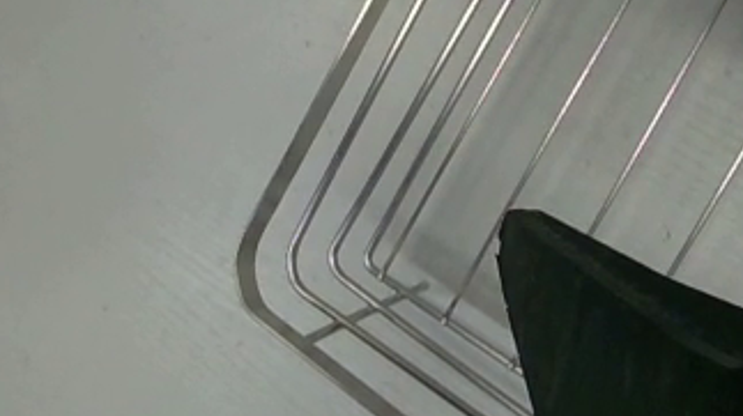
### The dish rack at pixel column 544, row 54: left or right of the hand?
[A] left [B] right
B

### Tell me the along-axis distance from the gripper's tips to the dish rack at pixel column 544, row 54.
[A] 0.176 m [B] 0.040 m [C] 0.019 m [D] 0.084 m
A

